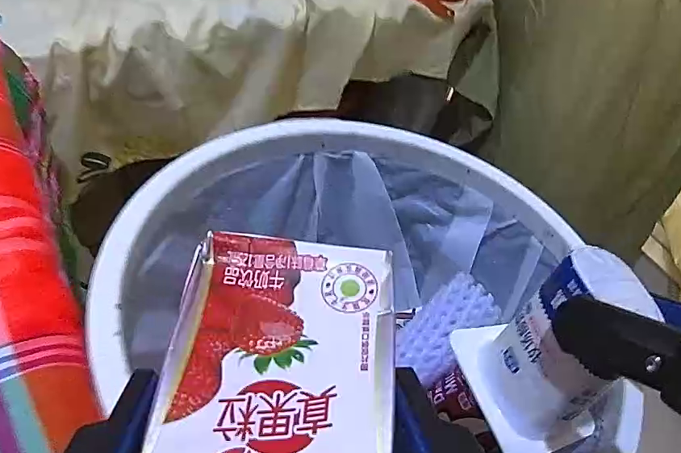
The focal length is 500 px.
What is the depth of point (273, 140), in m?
0.257
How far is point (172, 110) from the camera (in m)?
0.596
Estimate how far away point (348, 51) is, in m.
0.699
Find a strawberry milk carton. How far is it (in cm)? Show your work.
Position in the image: (278, 373)
Edge pixels: (165, 361), (393, 390)
Size in the image = √((393 − 165)² + (390 − 361)²) = 230 px
True size ≈ 5.0 cm
Depth = focal length × true size ÷ size in the image = 500 × 5.0 ÷ 230 = 10.9 cm
